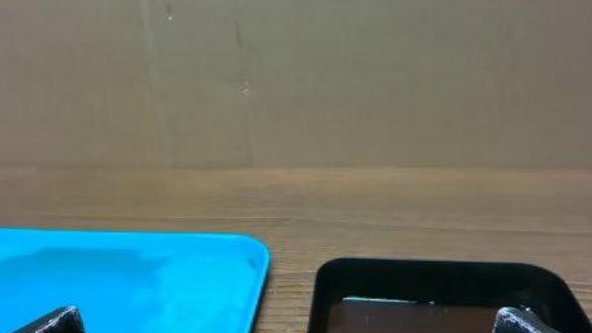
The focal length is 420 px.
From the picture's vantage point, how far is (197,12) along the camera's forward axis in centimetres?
59.2

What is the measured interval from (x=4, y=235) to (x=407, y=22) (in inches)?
22.19

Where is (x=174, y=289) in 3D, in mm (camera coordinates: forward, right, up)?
(397, -116, -117)

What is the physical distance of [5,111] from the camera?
2.309ft

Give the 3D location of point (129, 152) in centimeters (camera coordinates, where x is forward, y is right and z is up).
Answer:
(69.3, -27.5, 2.4)

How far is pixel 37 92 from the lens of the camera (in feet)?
2.23

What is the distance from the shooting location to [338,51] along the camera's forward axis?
1.908 ft

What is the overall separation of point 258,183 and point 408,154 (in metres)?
0.22

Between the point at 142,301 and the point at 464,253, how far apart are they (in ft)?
1.03

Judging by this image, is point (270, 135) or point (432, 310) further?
point (270, 135)

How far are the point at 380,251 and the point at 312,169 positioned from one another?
0.23m

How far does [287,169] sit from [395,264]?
0.32 metres

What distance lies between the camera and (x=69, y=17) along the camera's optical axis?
624 mm

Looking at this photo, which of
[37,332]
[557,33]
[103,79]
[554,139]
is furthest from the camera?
[103,79]

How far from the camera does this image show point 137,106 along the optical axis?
0.66m

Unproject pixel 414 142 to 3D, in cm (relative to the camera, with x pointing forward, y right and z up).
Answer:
(61.2, 16.9, 3.3)

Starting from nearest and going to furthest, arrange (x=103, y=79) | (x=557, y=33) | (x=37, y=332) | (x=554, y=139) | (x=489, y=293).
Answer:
(x=37, y=332) < (x=489, y=293) < (x=557, y=33) < (x=554, y=139) < (x=103, y=79)

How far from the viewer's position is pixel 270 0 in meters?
0.57

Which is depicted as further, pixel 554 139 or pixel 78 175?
pixel 78 175

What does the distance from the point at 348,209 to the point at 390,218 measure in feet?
0.17

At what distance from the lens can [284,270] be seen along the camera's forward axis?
416 millimetres

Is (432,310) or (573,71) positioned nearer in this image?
(432,310)

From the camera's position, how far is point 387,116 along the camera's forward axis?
604 millimetres
